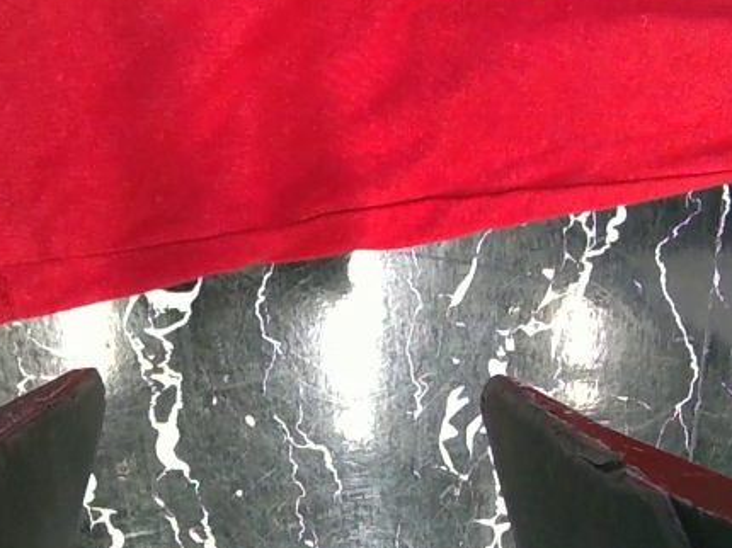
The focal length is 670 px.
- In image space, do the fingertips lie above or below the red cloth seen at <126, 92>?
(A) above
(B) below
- B
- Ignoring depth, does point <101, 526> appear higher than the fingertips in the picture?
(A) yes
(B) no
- B
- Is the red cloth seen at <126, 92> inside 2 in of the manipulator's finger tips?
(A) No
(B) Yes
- A
